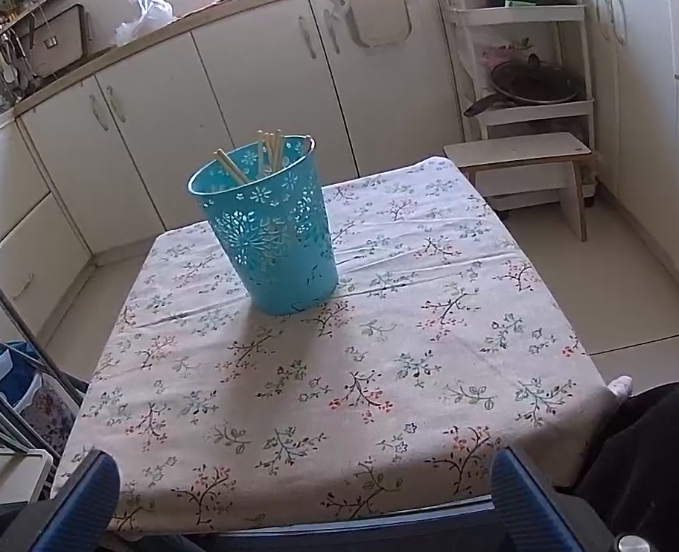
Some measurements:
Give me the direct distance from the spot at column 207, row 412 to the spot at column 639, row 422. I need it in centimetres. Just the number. 36.5
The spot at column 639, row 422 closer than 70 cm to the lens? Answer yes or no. Yes.
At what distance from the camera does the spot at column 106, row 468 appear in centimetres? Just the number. 9.8
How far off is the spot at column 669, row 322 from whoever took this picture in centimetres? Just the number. 84.6
